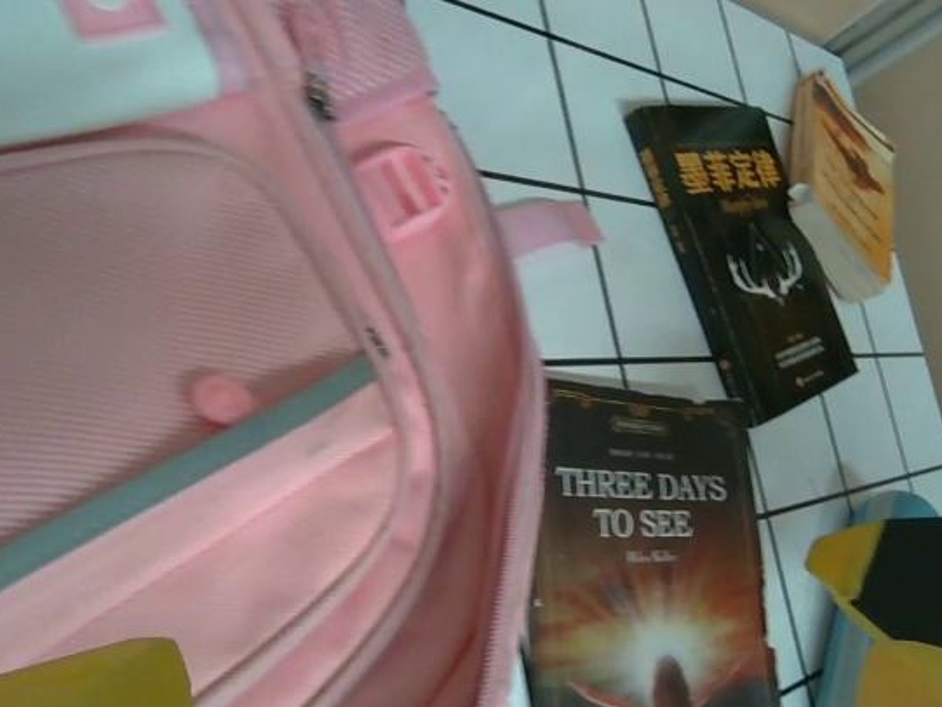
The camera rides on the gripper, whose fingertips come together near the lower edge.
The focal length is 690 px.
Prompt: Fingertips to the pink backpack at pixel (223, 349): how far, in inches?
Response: ~6.0 inches

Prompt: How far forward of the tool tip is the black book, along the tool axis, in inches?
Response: ~14.8 inches

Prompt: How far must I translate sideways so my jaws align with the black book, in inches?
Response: right: 5.7 inches

